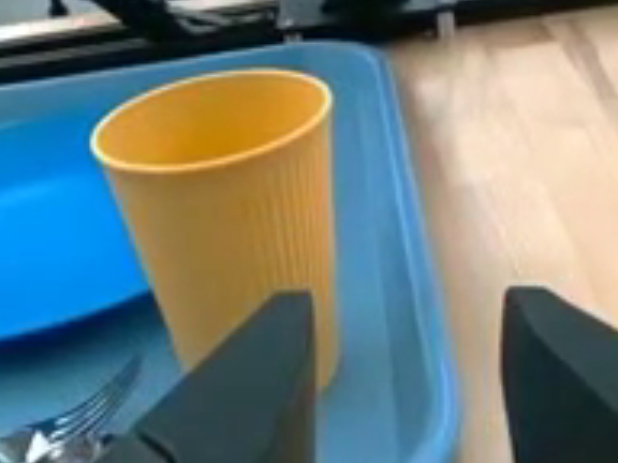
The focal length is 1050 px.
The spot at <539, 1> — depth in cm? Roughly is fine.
The spot at <539, 1> sits about 73 centimetres away.
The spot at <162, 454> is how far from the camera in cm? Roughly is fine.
I'd say 7 centimetres.
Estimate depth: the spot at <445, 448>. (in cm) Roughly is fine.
That's 32 centimetres.
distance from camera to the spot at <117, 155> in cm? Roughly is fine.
That's 35 centimetres.
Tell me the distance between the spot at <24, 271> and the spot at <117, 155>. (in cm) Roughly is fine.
I'd say 17 centimetres.
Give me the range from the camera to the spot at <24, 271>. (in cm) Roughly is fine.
About 51 centimetres from the camera.
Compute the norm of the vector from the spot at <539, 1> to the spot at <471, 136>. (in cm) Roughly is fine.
roughly 21 centimetres
